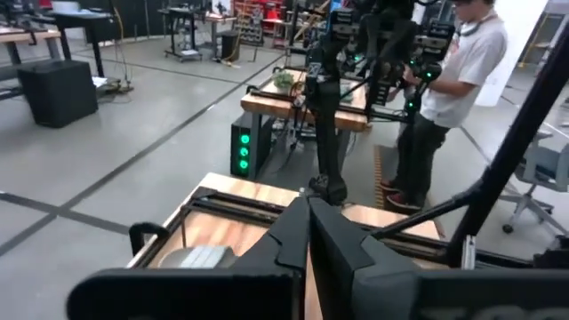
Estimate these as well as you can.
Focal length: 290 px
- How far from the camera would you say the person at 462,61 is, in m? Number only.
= 1.60
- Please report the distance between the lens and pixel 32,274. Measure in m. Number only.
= 1.52
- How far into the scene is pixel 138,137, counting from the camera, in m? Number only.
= 2.92
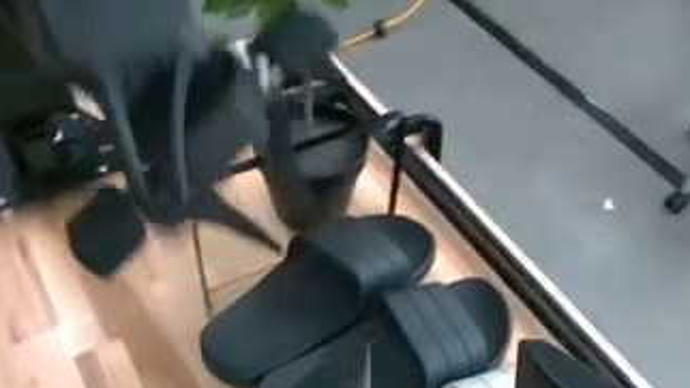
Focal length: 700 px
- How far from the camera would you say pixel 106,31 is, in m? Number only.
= 0.30
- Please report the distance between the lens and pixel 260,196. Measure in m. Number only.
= 0.80
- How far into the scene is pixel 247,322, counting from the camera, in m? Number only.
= 0.58
